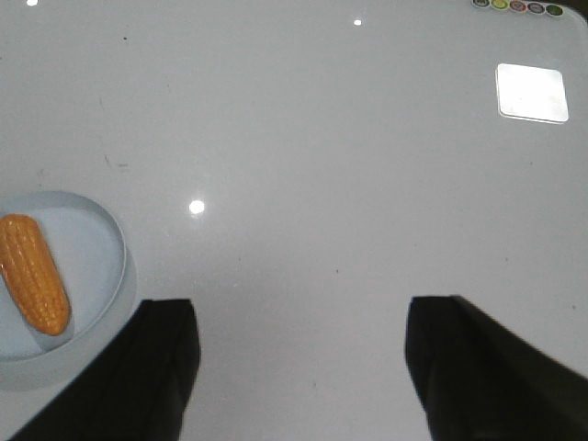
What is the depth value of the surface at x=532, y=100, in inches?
around 24 in
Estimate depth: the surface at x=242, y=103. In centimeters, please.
around 58 cm
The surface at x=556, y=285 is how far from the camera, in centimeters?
around 48 cm
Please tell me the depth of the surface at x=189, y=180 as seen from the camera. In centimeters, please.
around 52 cm
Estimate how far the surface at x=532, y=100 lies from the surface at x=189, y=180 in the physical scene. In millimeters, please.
around 458 mm
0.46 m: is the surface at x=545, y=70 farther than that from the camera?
yes
